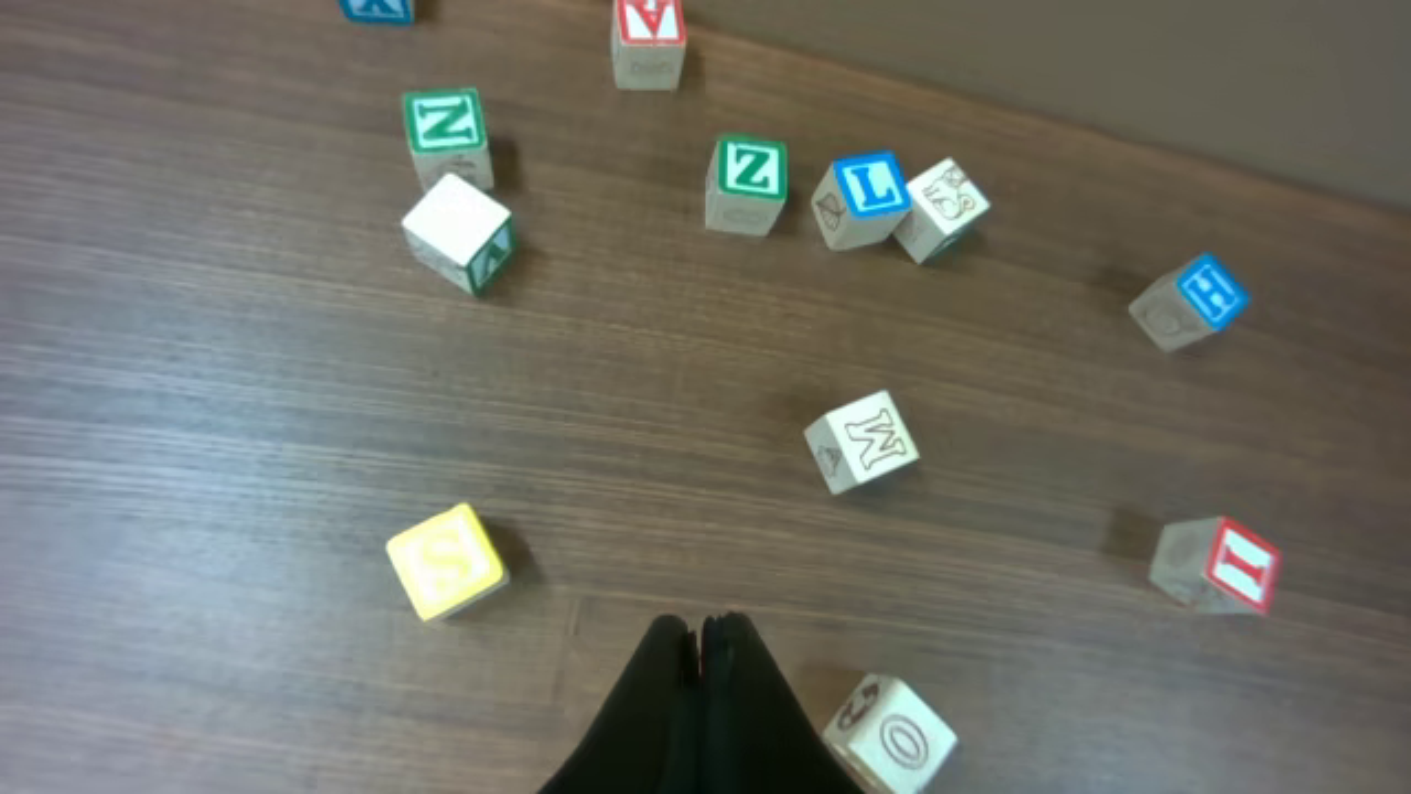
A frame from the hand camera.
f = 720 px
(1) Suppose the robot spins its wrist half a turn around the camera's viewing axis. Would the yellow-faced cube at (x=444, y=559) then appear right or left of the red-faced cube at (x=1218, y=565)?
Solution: Right
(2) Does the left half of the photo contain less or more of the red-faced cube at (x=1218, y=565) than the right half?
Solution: Less
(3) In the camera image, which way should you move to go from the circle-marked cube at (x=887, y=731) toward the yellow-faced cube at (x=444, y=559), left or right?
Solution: Left
